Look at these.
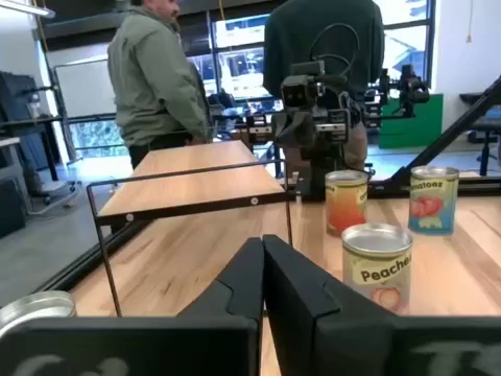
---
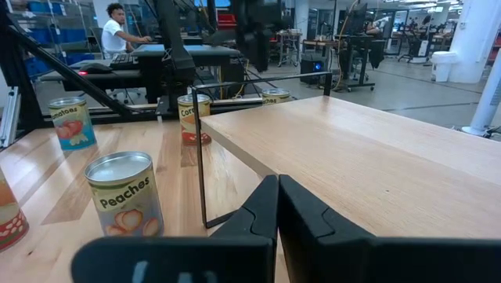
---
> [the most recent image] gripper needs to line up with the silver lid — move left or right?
Left.
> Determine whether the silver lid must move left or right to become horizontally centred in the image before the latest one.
Left.
